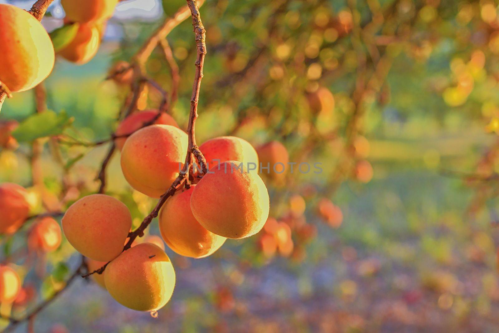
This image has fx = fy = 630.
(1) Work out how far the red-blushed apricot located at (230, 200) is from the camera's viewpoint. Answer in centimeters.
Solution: Roughly 35.0 cm from the viewpoint.
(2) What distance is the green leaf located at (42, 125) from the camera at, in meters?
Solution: It's roughly 0.445 m from the lens.
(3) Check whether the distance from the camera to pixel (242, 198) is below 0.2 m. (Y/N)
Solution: N.
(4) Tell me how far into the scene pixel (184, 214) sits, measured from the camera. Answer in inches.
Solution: 14.6 in.
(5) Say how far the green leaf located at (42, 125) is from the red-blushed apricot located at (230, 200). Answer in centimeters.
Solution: Just about 17.3 cm.
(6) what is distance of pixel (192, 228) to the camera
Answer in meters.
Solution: 0.373 m or so.
